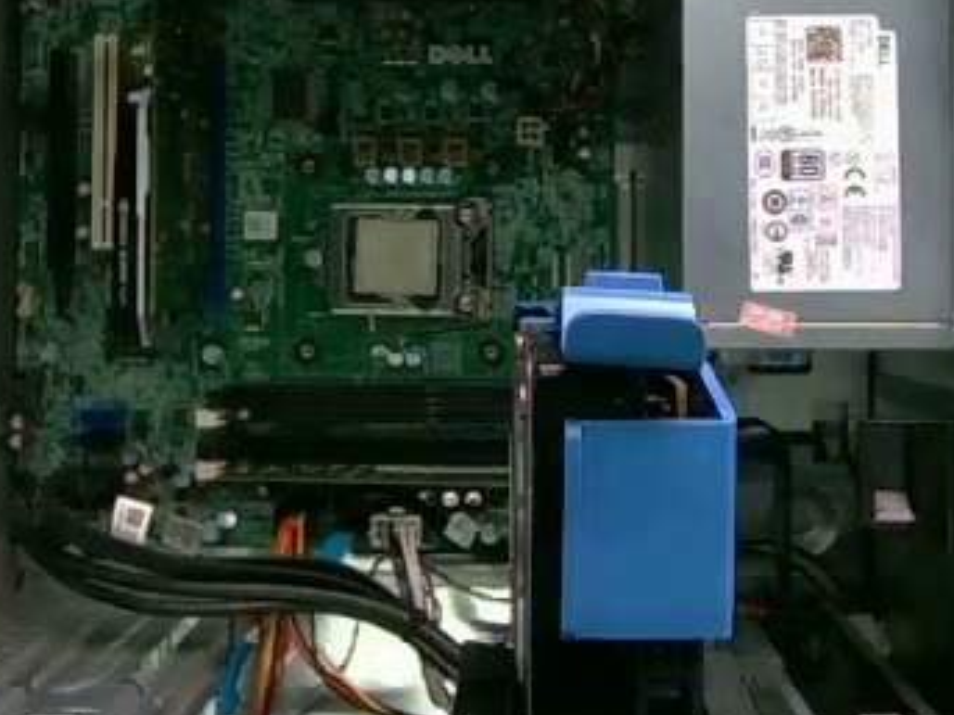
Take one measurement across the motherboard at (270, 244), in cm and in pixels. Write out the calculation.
Actual span ~ 24.1 cm
Edge pixels: (20, 239), (612, 253)
Span in the image = sqrt((612 - 20)**2 + (253 - 239)**2) = 592 px
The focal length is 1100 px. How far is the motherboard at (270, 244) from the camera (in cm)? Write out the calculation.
Depth = focal length * actual span / span in the image = 1100 * 24.1 / 592 = 44.8 cm
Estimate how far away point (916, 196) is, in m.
0.31
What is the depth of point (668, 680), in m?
0.13
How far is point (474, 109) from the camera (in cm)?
44.8
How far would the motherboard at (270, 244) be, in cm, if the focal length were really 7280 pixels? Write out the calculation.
Depth = focal length * actual span / span in the image = 7280 * 24.1 / 592 = 296.4 cm
